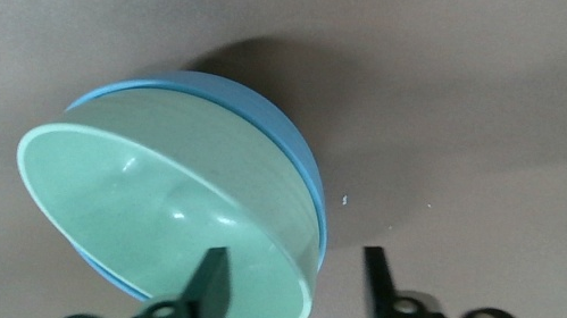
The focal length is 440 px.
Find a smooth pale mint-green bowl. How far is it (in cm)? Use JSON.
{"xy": [151, 177], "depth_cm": 23.4}
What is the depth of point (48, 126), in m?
0.153
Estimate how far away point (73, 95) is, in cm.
24.3
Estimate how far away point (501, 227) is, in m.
0.238
